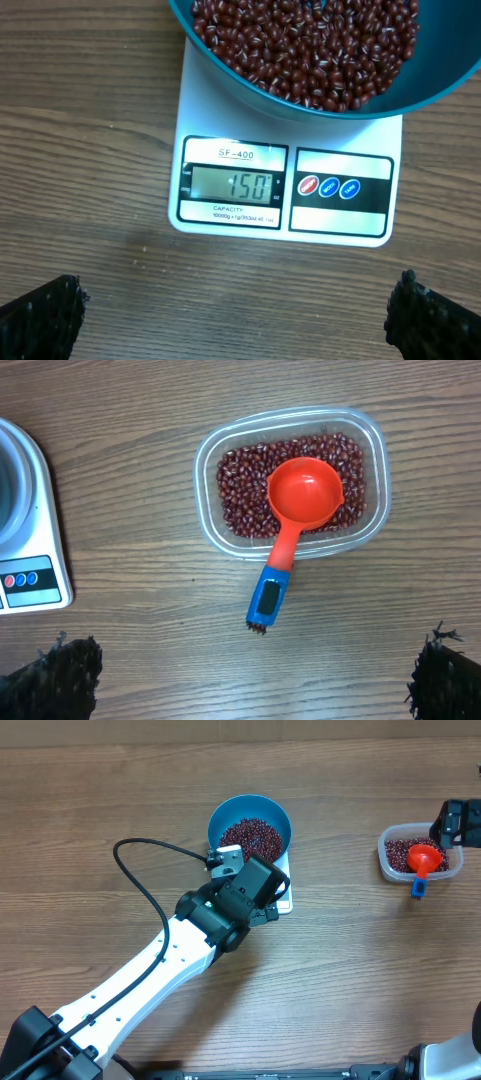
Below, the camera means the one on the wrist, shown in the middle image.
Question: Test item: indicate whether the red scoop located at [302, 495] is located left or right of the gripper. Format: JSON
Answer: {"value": "right"}

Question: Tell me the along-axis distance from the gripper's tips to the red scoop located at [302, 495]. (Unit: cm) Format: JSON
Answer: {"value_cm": 20.1}

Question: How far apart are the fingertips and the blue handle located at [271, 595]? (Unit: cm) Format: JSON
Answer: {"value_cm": 16.2}

